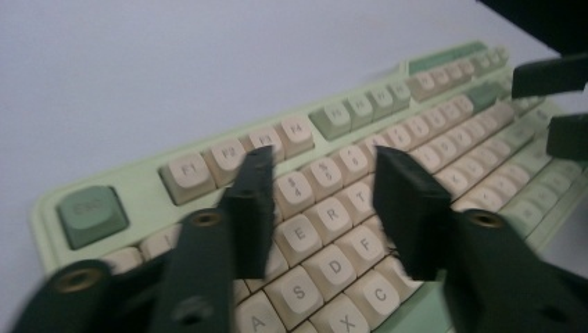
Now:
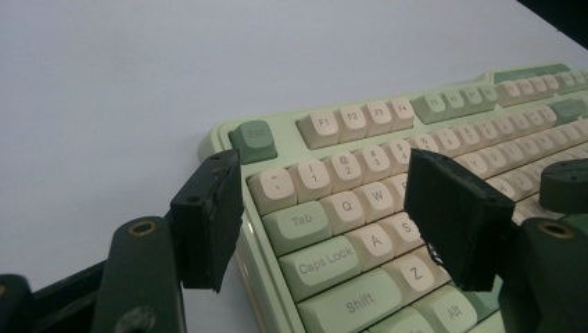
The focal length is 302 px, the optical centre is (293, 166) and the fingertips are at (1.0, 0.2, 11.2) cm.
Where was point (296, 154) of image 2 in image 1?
[157, 216]
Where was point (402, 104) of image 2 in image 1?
[296, 123]
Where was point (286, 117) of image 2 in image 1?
[136, 169]
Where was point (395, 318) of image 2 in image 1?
out of view
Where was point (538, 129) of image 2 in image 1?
[455, 123]
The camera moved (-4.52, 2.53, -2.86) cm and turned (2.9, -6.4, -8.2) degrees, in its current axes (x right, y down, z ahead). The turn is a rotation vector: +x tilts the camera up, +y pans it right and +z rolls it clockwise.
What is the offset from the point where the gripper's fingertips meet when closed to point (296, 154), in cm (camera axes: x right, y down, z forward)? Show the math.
Same point in image 1: (157, 216)
Lens distortion: small
With the camera's turn undone = (157, 216) rotated by (-2.9, 6.4, 8.2) degrees = (188, 212)
Parallax in x = 188 - 296 = -108 px
Pixels from centre = 188 - 293 = -105 px
Depth = (focal length · move right - pixels from centre · move ahead) / parallax = (302 · (-4.52) - (-105) · (-2.86)) / (-108) = (-1365.04 - 300.3) / (-108) = -1665.34 / (-108) = 15.4 cm
Right of the camera = (x - centre x) · depth / focal length = (296 - 293) · 15.4 / 302 = 0.2 cm
Down from the camera = (y - centre y) · depth / focal length = (154 - 166) · 15.4 / 302 = -0.6 cm
From the fingertips = (right, down, depth) - fingertips = (0.2, -0.6, 15.4) - (1.0, 0.2, 11.2) = (-0.8, -0.8, 4.2) cm
Between the fingers? no
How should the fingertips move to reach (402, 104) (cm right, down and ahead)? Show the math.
Same point in image 1: (296, 123)
Lens distortion: small
With the camera's turn undone = (296, 123) rotated by (-2.9, 6.4, 8.2) degrees = (335, 141)
Parallax in x = 335 - 402 = -67 px
Pixels from centre = 335 - 293 = 42 px
Depth = (focal length · move right - pixels from centre · move ahead) / parallax = (302 · (-4.52) - 42 · (-2.86)) / (-67) = (-1365.04 - (-120.12)) / (-67) = -1244.92 / (-67) = 18.6 cm
Right of the camera = (x - centre x) · depth / focal length = (402 - 293) · 18.6 / 302 = 6.7 cm
Down from the camera = (y - centre y) · depth / focal length = (104 - 166) · 18.6 / 302 = -3.8 cm
From the fingertips = (right, down, depth) - fingertips = (6.7, -3.8, 18.6) - (1.0, 0.2, 11.2) = (5.7, -4.0, 7.4) cm
Between the fingers? no
